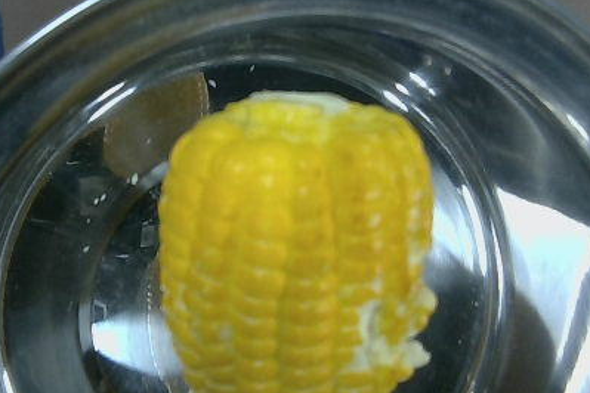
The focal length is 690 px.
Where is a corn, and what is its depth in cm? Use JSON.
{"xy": [295, 210], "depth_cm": 11.6}
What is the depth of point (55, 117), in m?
0.171
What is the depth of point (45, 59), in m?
0.156
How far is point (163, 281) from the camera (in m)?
0.131
